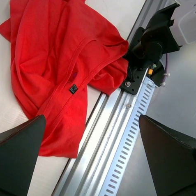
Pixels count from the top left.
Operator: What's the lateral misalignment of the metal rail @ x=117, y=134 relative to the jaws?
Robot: Something like 5.7 centimeters to the right.
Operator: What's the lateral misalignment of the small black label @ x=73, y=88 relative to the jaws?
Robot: Something like 3.8 centimeters to the left.
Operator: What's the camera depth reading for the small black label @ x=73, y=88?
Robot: Approximately 30.6 centimeters.
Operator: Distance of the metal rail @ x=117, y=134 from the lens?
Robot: Somewhere near 37.9 centimeters.
